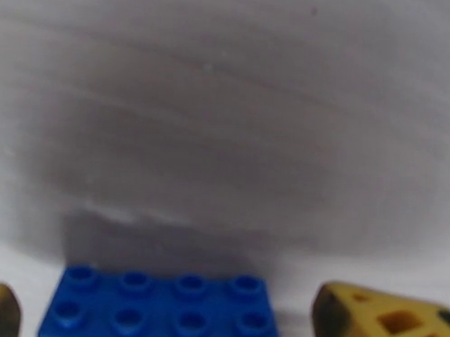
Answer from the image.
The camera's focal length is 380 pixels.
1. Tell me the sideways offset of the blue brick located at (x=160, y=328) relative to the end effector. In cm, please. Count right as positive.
-0.5
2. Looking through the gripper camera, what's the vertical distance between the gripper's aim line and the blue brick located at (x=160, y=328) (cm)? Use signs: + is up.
-0.2
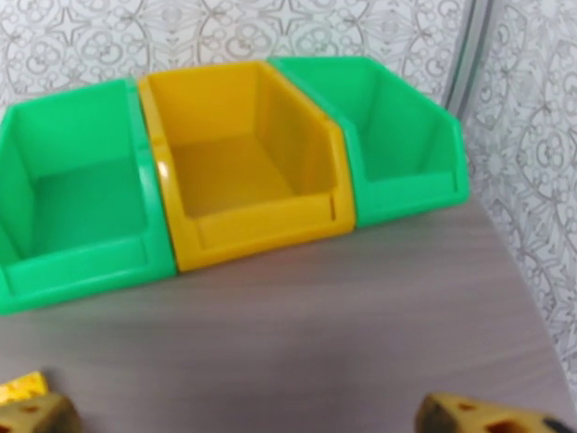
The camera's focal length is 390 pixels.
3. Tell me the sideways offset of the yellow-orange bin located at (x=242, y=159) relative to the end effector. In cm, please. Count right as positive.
-1.2
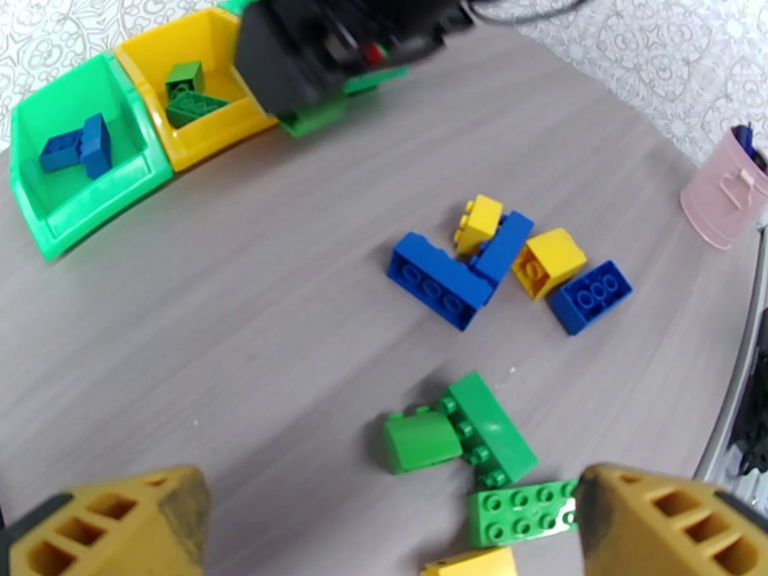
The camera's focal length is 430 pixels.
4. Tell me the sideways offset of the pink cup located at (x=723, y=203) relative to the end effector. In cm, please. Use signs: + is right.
+35.7
